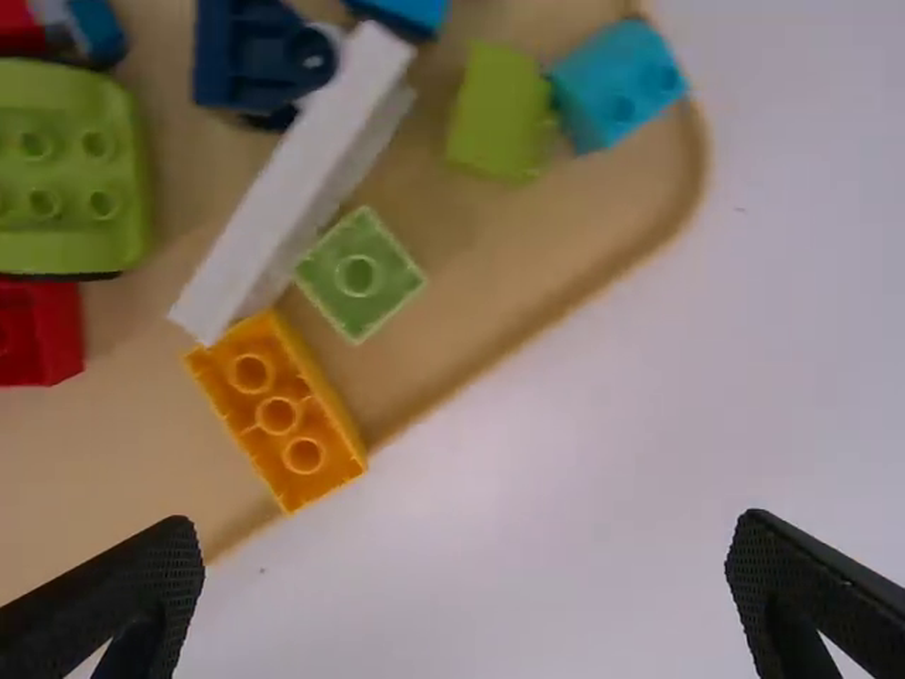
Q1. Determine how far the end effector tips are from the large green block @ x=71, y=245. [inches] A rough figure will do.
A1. Close to 6 in.

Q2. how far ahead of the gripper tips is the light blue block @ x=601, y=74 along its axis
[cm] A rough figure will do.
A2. Something like 12 cm.

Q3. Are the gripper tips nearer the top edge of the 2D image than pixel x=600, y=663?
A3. Yes.

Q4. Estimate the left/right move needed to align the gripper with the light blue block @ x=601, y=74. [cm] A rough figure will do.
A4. Estimate: 4 cm right.

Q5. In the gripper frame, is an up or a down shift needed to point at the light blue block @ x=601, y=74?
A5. It's up in the gripper's frame.

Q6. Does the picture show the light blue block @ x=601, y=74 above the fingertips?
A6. Yes.

